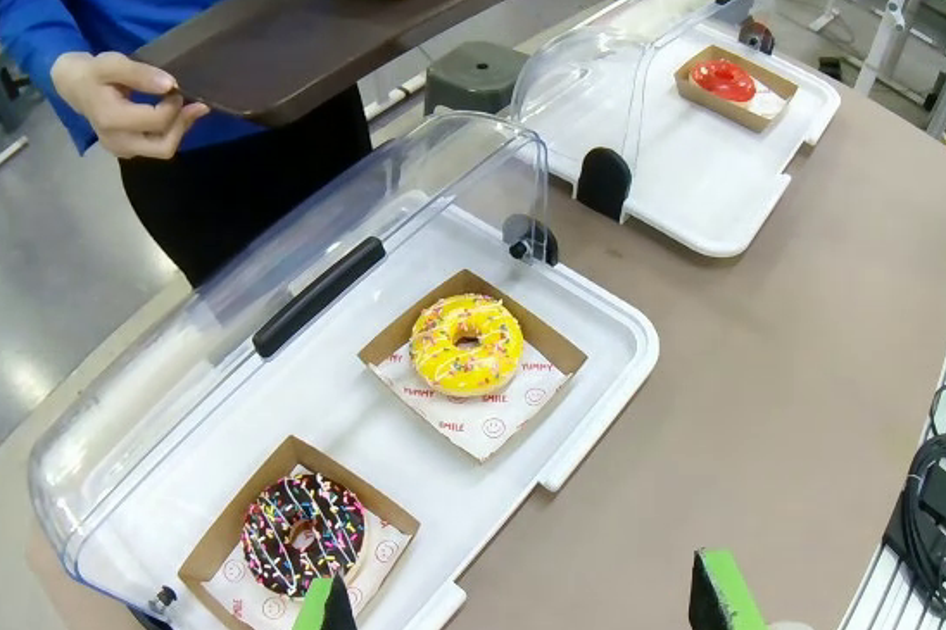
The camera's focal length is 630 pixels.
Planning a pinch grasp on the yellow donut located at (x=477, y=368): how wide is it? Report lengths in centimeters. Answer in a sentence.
The yellow donut located at (x=477, y=368) measures 9.0cm across.
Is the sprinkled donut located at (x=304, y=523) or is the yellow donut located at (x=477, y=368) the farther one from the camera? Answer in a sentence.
Of the sprinkled donut located at (x=304, y=523) and the yellow donut located at (x=477, y=368), the one sitting further away is the yellow donut.
